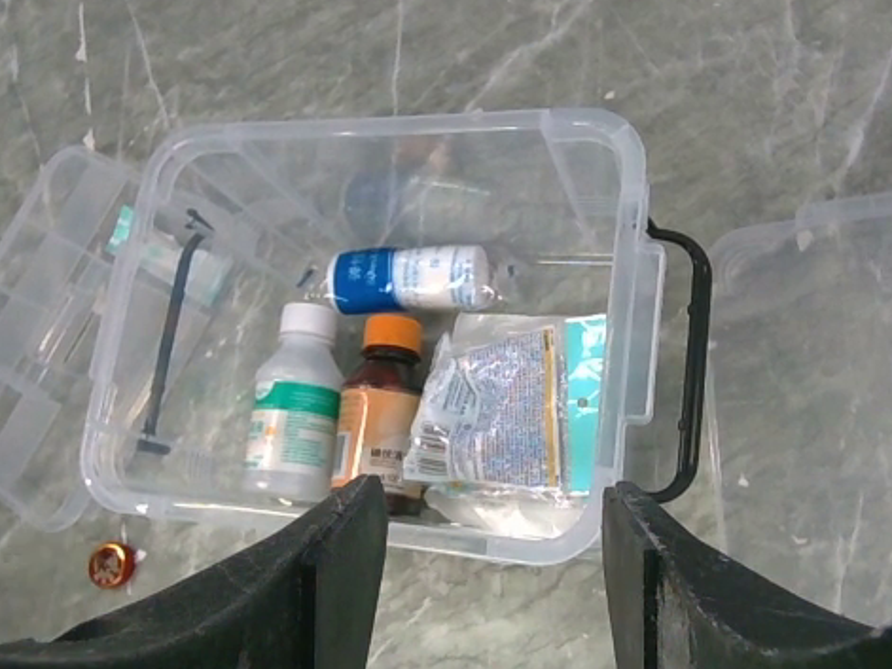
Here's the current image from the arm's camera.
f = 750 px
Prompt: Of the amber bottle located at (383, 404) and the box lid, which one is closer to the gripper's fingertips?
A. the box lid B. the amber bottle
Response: B

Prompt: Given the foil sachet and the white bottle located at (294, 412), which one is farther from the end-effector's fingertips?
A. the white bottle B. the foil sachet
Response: A

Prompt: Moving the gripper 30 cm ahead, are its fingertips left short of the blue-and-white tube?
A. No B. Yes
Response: A

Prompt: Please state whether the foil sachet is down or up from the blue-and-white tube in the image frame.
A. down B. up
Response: A

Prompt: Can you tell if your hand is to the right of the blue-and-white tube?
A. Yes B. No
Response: A

